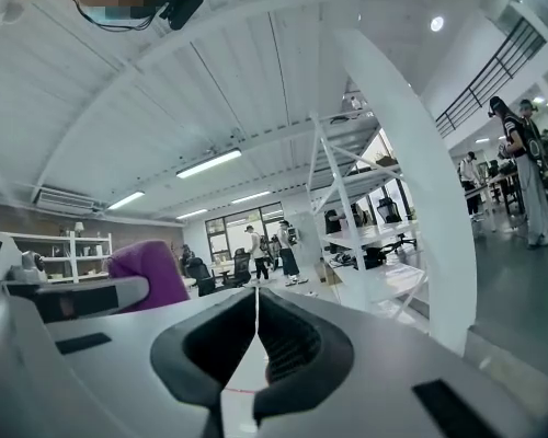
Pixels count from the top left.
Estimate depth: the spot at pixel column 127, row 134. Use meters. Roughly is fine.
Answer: 1.6 m
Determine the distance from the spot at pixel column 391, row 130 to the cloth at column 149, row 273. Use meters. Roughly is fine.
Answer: 1.3 m
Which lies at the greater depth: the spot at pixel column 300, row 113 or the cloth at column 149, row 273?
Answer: The spot at pixel column 300, row 113
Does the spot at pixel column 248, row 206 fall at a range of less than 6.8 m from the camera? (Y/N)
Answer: Y
